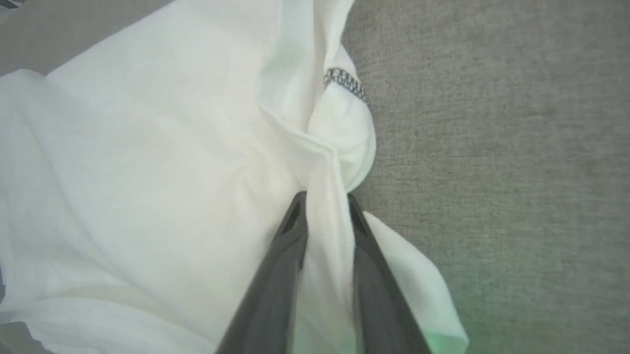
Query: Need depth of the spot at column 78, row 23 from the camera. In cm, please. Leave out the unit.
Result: 17
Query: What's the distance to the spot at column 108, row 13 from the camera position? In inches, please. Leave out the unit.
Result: 6
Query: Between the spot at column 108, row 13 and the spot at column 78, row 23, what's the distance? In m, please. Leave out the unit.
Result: 0.04
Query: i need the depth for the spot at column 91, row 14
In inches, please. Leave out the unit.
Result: 6
